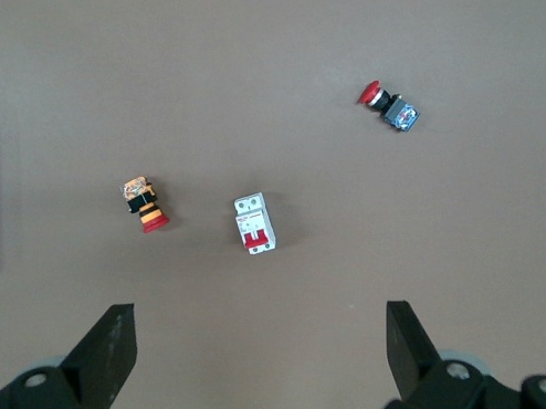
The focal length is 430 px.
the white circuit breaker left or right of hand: left
